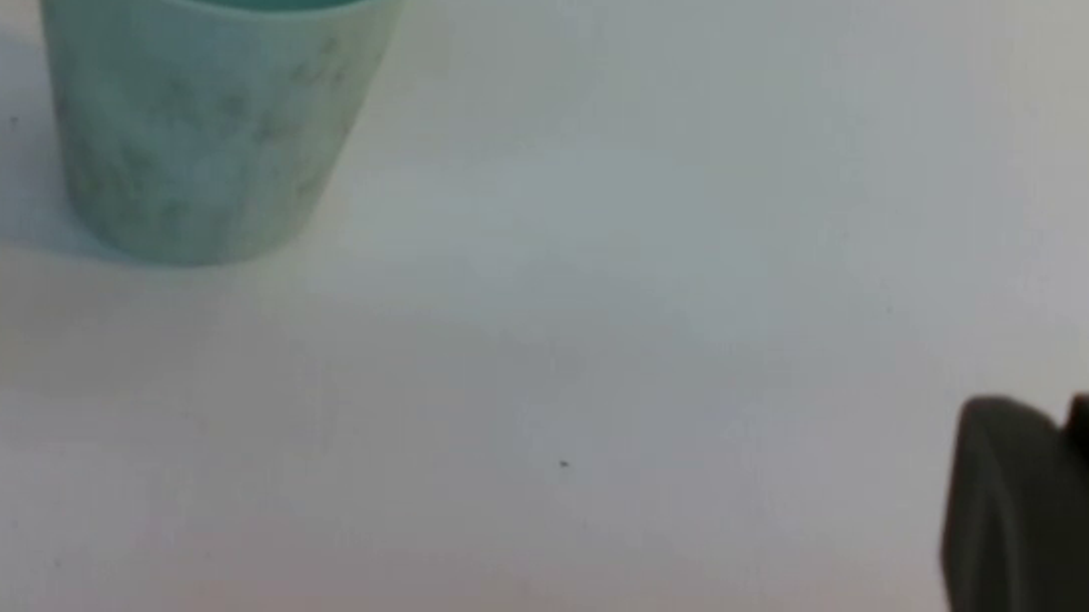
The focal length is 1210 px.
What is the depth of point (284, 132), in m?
0.257
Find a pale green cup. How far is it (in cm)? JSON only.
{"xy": [208, 22], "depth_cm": 22.3}
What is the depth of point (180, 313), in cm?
28.0
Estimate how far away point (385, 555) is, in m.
0.252
